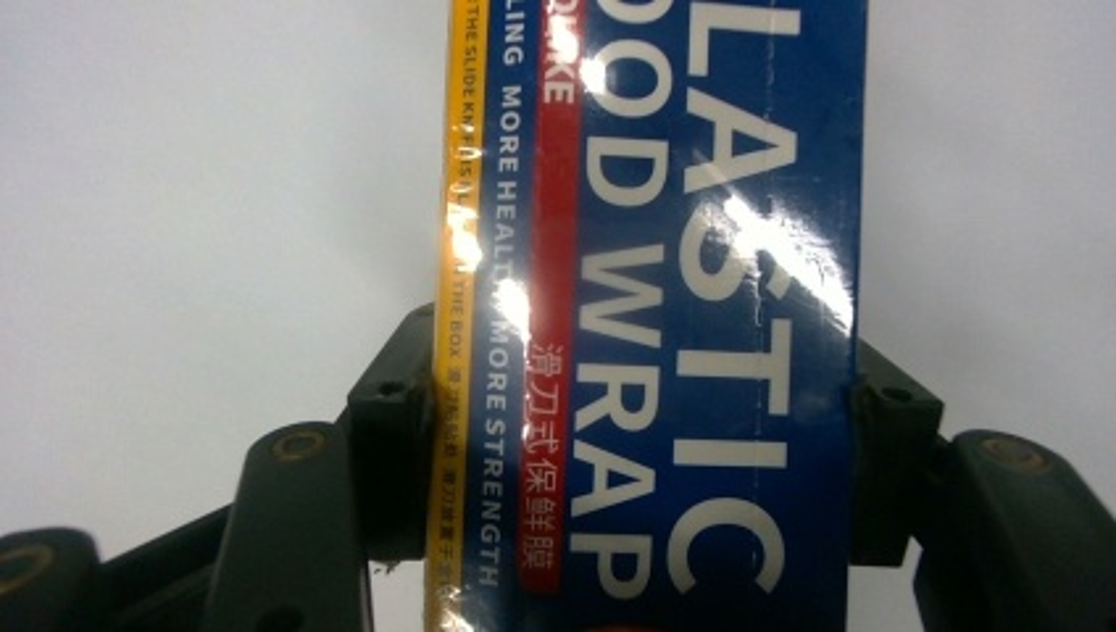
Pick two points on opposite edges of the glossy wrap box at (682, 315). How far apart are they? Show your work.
Real size ≈ 4.6 cm
Edges: (438, 307), (854, 322)
Size in the image = √((854 − 438)² + (322 − 307)²) = 416 px
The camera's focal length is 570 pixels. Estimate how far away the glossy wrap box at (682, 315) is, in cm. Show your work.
Distance from the camera = focal length × real size / size in the image = 570 × 4.6 / 416 = 6.3 cm
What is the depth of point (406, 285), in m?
0.15
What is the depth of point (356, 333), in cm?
15.3
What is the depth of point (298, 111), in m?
0.16
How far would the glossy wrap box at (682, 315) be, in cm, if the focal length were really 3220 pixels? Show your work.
Distance from the camera = focal length × real size / size in the image = 3220 × 4.6 / 416 = 35.6 cm
